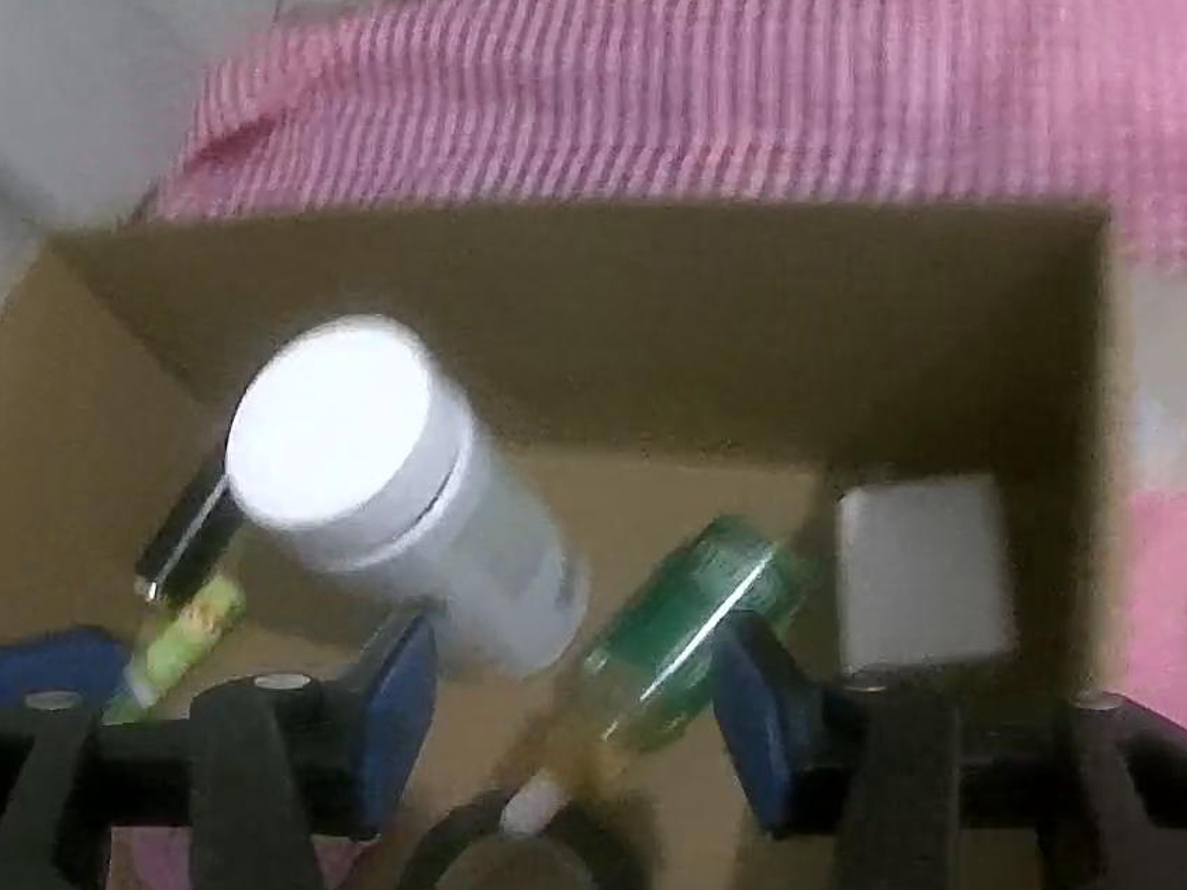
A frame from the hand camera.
Left or right: which way does the open cardboard box @ (628, 271) travel to reach the white charger in this shot? Answer in JSON.

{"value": "right"}

which way does the open cardboard box @ (628, 271) need to move to get to the yellow-green tube? left or right? Answer in JSON.

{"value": "left"}

Across the image, toward the white jar, which way does the yellow-green tube need to go? Left or right? Answer in JSON.

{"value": "right"}

Seen from the camera, does the white jar have to move closer or farther to get over to the yellow-green tube? Answer in JSON.

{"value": "farther"}

width of the white jar less than 0.022 m? Answer in JSON.

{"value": false}

In image coordinates, must the white charger move up or down to reach the open cardboard box @ (628, 271)? Answer in JSON.

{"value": "up"}

